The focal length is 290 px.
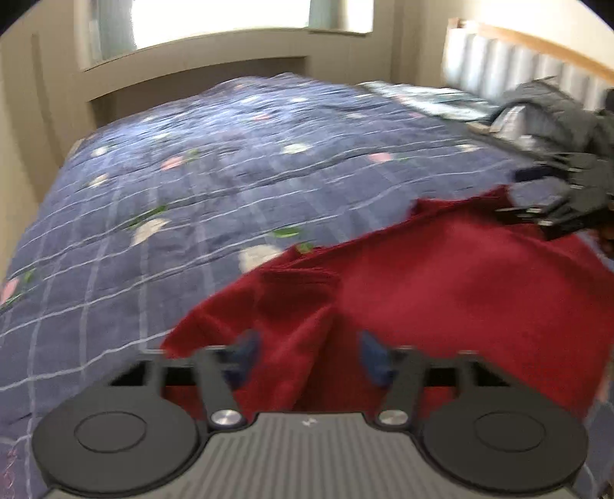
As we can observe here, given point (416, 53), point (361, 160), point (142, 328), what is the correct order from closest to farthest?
point (142, 328) → point (361, 160) → point (416, 53)

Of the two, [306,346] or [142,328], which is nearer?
[306,346]

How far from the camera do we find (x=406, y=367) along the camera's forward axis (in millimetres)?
85

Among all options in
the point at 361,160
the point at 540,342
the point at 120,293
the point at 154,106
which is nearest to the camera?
the point at 540,342

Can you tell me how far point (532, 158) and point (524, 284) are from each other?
0.716m

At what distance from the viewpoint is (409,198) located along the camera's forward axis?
0.329 meters

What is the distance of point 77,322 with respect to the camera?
0.199 m

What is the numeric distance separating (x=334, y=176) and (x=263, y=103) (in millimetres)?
533

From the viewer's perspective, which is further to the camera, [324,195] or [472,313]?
[324,195]

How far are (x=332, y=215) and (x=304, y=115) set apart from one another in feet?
1.387

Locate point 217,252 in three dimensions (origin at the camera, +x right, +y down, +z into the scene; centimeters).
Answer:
(-9.2, -1.3, 26.7)

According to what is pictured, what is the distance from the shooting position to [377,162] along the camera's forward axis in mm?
407

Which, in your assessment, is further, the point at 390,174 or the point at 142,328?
the point at 390,174

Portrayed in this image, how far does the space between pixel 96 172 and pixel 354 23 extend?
211.0 cm

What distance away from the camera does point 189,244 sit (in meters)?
0.279

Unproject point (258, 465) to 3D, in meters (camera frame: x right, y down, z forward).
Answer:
(-0.010, 0.039, 0.045)

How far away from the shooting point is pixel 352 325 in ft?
0.590

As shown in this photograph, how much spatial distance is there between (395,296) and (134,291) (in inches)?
9.18

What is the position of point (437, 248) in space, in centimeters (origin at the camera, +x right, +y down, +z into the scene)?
(11.6, -1.6, 24.3)

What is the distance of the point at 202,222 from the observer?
0.306m

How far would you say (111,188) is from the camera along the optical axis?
0.395 m

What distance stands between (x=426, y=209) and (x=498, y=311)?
0.472ft

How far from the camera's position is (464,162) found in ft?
1.409
